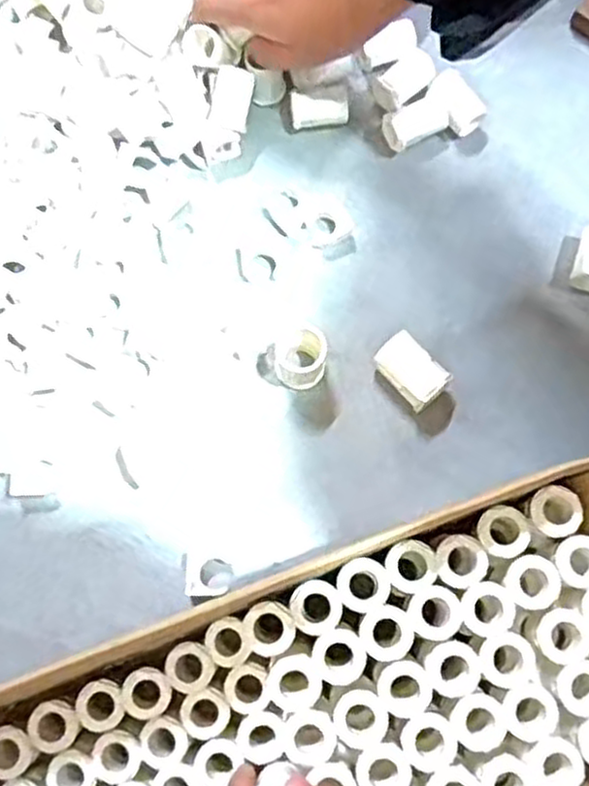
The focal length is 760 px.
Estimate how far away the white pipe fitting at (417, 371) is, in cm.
46.9
